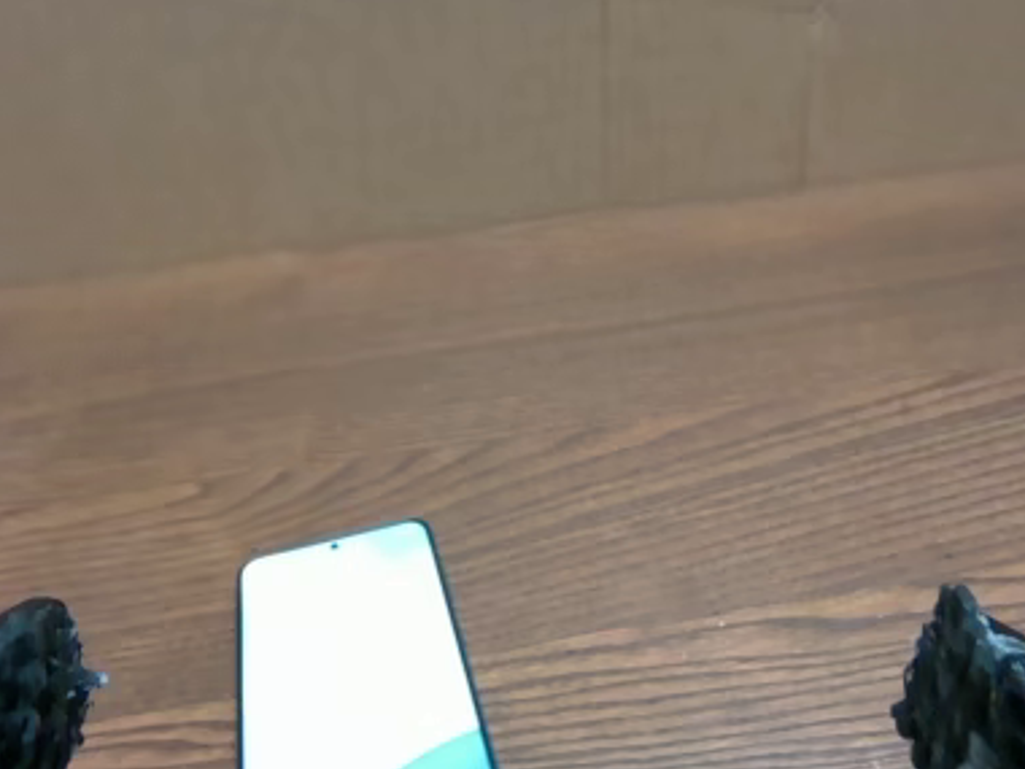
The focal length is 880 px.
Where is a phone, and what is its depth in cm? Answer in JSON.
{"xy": [362, 727], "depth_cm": 26.9}
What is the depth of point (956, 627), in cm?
9.2
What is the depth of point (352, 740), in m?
0.27
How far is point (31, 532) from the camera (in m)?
0.37
